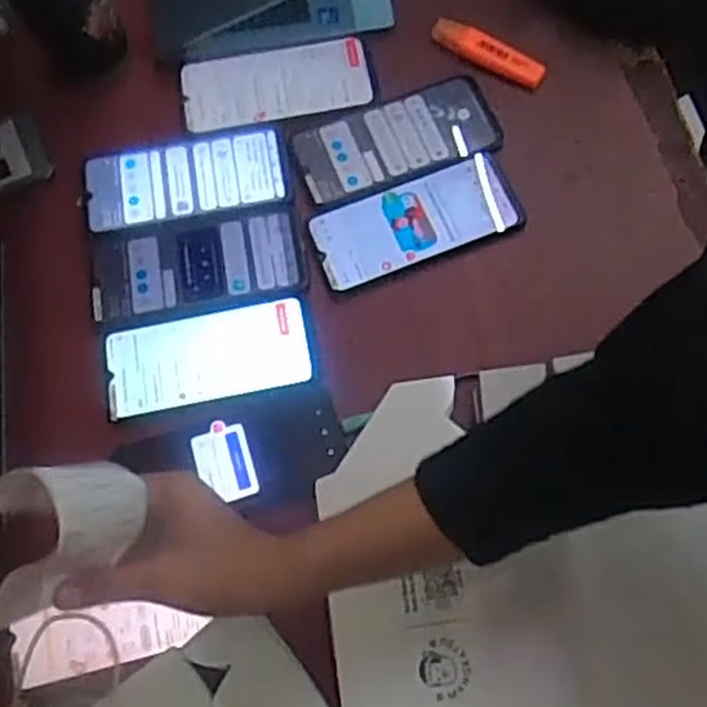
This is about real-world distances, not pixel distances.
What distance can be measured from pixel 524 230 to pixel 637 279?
10.0cm

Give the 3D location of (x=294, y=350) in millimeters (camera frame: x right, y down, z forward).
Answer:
(-44, -3, 626)

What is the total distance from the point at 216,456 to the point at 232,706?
0.554 feet

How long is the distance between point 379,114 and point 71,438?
36.2 cm

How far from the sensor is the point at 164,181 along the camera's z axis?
686 mm

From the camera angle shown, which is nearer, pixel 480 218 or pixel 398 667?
pixel 398 667

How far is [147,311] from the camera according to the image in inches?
25.33

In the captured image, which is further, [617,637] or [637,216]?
[637,216]

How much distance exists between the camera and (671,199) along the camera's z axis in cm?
65.1

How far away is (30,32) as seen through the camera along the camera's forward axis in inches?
26.38

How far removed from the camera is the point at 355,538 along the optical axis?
1.521 ft

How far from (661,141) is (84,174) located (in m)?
0.48

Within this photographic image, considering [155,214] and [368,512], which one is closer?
[368,512]

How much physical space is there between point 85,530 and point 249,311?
271mm

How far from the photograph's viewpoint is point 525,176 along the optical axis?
668 mm

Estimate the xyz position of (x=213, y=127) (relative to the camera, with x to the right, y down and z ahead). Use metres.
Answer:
(-0.119, -0.192, 0.700)

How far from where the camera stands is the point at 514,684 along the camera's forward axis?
1.739ft

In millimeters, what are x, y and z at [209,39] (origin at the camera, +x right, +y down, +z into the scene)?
(-126, -275, 722)

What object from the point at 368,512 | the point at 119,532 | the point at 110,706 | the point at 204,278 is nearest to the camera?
the point at 119,532

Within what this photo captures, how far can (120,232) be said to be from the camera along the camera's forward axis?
66.7 centimetres

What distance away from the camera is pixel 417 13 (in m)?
0.72

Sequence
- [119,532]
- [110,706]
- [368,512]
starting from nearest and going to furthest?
[119,532] → [368,512] → [110,706]

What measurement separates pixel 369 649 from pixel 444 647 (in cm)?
4.9
